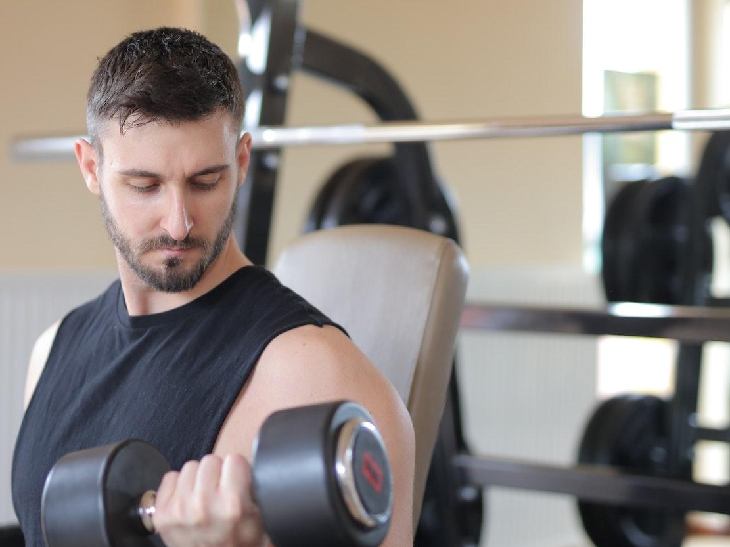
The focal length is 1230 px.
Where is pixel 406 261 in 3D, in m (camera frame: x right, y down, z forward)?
(0.05, -0.01, 1.46)

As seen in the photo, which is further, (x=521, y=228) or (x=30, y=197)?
(x=521, y=228)

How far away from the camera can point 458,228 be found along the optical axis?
7.61 ft

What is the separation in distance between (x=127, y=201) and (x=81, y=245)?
1845 millimetres

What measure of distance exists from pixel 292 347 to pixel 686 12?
4.06 m

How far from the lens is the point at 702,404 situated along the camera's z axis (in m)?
5.11

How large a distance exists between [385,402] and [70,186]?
1.98 m

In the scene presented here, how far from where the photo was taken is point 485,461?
232 cm

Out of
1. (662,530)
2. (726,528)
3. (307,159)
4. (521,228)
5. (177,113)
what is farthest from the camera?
(726,528)

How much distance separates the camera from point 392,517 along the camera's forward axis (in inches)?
43.1

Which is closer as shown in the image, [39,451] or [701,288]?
[39,451]

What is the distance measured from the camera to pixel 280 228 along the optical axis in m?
3.43

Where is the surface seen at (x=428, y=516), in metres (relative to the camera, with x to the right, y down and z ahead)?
(0.12, 0.46, 2.35)

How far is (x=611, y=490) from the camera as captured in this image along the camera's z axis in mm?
2253

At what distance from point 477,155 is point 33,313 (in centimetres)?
171

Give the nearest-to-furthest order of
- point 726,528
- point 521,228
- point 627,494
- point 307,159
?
point 627,494 < point 307,159 < point 521,228 < point 726,528

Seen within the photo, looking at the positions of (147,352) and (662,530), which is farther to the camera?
(662,530)

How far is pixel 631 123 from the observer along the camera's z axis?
5.18 feet

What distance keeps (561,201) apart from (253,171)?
2.44 m

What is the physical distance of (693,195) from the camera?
3.11 m

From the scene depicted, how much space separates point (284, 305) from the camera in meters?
1.20

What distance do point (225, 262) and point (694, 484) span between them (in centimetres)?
120

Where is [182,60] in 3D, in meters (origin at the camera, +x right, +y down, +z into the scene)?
(-0.18, -0.21, 1.18)
